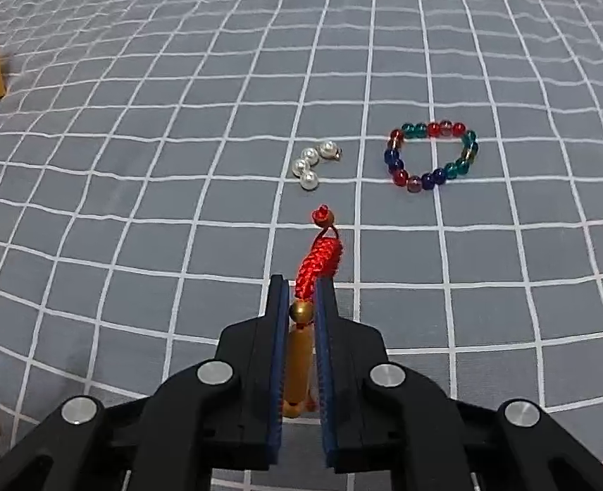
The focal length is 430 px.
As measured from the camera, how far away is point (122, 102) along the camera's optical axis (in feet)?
1.117

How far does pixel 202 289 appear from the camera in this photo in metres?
0.244

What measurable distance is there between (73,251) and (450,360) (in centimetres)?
24.3

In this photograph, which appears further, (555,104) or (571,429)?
(555,104)

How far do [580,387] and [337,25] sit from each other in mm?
359

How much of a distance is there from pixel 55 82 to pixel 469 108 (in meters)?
0.399

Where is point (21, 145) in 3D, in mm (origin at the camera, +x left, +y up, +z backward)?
(252, 80, -323)

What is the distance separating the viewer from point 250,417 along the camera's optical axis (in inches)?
2.77

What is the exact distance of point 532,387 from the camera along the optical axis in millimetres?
198

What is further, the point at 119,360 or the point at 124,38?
the point at 124,38

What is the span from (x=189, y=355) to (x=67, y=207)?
0.153 meters

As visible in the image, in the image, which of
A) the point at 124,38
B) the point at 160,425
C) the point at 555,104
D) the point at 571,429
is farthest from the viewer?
the point at 124,38

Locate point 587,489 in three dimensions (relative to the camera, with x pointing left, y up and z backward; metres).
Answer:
(-0.042, -0.039, -0.047)

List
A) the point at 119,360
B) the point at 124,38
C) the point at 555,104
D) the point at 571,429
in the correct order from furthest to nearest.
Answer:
the point at 124,38, the point at 555,104, the point at 119,360, the point at 571,429

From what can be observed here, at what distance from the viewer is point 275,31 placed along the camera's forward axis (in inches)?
14.77

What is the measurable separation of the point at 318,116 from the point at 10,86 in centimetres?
36.9

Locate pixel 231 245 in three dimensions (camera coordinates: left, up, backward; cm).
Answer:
(4.2, 0.0, -25.7)

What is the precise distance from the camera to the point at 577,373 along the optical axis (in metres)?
0.196

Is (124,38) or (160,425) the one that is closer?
(160,425)

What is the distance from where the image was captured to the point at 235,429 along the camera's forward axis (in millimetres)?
68

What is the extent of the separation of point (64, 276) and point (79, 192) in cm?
7.1

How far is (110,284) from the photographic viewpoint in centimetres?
25.1

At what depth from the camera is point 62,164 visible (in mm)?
308
